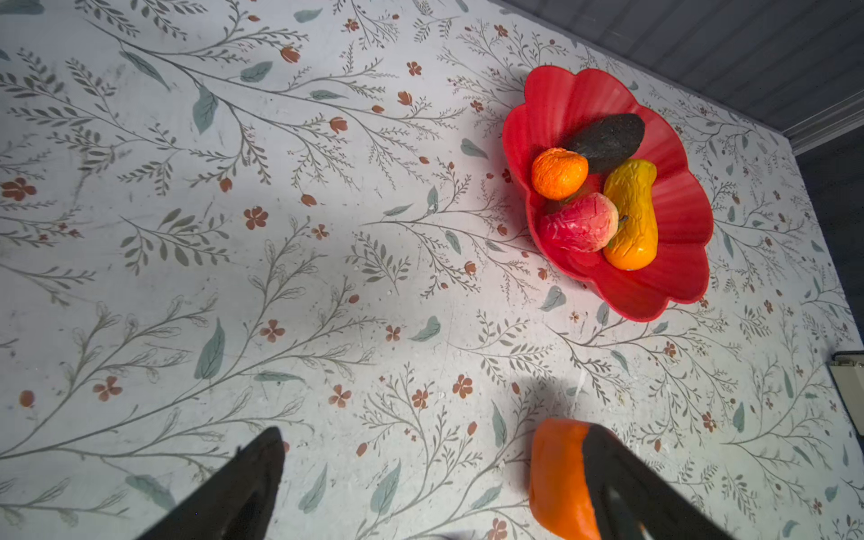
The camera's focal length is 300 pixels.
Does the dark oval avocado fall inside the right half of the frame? yes
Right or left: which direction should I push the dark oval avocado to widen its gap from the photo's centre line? right
